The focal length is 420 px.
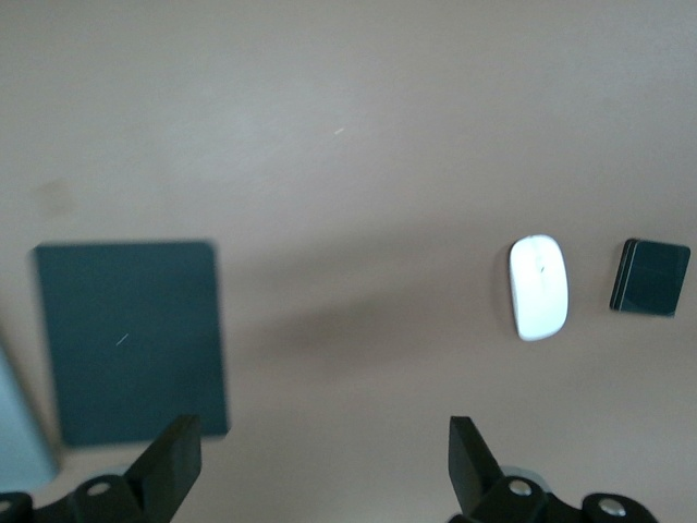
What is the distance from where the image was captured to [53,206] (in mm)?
377

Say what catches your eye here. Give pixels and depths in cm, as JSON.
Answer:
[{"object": "mouse", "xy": [539, 287], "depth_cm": 45.4}, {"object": "phone", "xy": [649, 277], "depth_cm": 47.7}]

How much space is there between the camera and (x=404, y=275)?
0.440m

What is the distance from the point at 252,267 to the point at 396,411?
0.223 meters

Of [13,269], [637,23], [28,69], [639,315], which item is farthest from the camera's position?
[639,315]

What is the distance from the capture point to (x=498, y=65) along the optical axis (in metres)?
0.417

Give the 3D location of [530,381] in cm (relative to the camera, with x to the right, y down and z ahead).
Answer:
(20.7, 13.4, 48.6)

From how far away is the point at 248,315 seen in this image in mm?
422

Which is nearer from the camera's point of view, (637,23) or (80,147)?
(80,147)

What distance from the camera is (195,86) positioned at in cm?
37.8

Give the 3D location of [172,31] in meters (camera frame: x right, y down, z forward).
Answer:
(-0.158, -0.207, 0.368)

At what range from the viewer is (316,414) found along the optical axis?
452mm

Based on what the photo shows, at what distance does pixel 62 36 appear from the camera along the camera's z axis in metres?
0.356

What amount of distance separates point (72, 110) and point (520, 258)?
44.9 cm

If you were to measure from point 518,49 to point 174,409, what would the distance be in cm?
50.0

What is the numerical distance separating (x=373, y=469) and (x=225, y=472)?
0.527 feet

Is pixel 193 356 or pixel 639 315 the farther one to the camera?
pixel 639 315

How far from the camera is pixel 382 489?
481 mm
